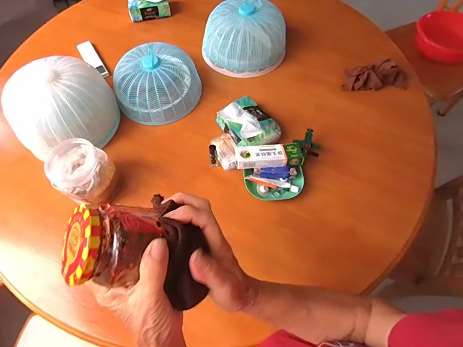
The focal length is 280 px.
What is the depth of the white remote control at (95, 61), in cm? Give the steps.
Edges: (83, 41), (105, 78)
Actual span parallel to the image plane: about 13.1 cm
Apparent span = sqrt((105 - 83)^2 + (78 - 41)^2) = 43 px
Depth = focal length * actual span / apparent span = 280 * 13.1 / 43 = 85.3 cm
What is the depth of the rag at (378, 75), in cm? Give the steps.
Edges: (342, 85), (408, 80)
Actual span parallel to the image plane: about 17.6 cm
Apparent span = sqrt((408 - 342)^2 + (85 - 80)^2) = 66 px
Depth = focal length * actual span / apparent span = 280 * 17.6 / 66 = 74.7 cm
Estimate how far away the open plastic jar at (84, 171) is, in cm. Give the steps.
Edges: (49, 152), (112, 193)
Actual span parallel to the image plane: about 15.8 cm
Apparent span = sqrt((112 - 49)^2 + (193 - 152)^2) = 75 px
Depth = focal length * actual span / apparent span = 280 * 15.8 / 75 = 59.0 cm
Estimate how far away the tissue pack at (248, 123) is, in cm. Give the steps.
Edges: (231, 102), (274, 143)
Actual span parallel to the image plane: about 14.4 cm
Apparent span = sqrt((274 - 231)^2 + (143 - 102)^2) = 59 px
Depth = focal length * actual span / apparent span = 280 * 14.4 / 59 = 68.3 cm
